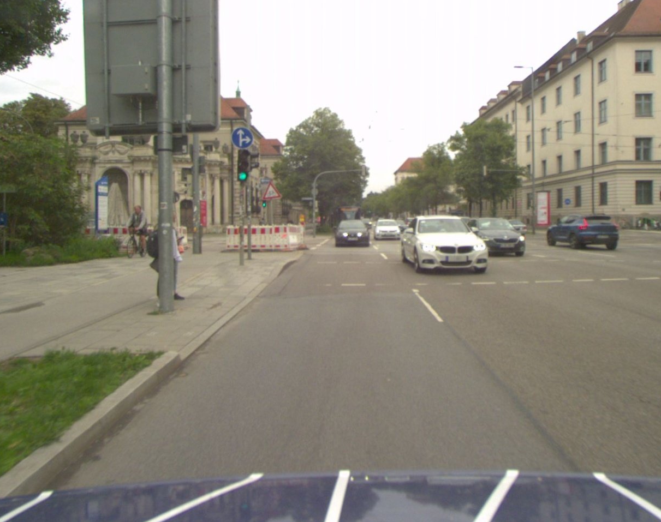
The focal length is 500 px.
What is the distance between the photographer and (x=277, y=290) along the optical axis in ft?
36.1

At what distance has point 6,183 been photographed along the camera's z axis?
14916mm

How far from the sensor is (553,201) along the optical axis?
60656mm

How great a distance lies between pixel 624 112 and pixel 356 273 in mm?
43704

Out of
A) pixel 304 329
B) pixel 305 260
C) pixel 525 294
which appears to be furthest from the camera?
pixel 305 260

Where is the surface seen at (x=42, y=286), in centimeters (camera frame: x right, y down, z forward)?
(-638, 53, 1130)

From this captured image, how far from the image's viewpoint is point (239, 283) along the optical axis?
11781 millimetres

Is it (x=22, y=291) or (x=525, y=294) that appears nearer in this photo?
(x=525, y=294)

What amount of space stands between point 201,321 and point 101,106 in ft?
12.4

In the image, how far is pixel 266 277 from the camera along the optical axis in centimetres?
1256

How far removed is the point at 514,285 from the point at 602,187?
149 ft

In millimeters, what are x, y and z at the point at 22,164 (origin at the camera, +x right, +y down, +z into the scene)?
(-8925, -2827, 14523)

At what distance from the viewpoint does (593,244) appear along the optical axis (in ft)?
67.9

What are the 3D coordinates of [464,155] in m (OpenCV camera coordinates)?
(16.50, -12.91, 59.53)

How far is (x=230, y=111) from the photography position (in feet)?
179

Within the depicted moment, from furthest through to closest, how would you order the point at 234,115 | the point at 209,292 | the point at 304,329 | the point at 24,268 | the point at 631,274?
the point at 234,115
the point at 24,268
the point at 631,274
the point at 209,292
the point at 304,329

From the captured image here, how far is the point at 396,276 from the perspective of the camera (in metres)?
13.0

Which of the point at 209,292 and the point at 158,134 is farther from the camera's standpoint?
the point at 209,292

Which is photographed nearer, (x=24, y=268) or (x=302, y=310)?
(x=302, y=310)

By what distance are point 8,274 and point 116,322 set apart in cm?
733

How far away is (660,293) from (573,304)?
7.46ft

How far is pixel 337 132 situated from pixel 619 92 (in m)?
27.1

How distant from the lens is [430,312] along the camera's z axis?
8.10 meters
